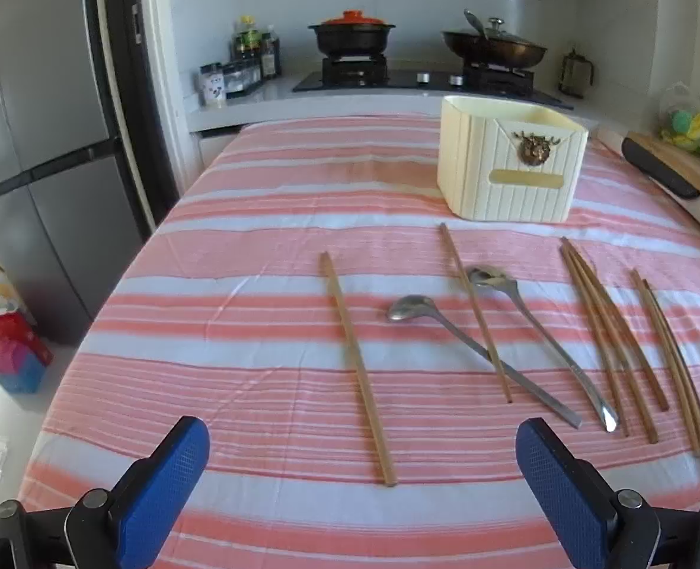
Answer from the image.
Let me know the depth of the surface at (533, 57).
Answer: 812 millimeters.
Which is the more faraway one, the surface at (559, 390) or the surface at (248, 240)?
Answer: The surface at (248, 240).
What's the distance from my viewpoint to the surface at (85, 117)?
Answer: 677 millimeters.
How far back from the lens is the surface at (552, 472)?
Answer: 76 millimeters.
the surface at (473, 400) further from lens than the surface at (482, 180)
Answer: No.
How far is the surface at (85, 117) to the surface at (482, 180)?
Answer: 925 millimeters.
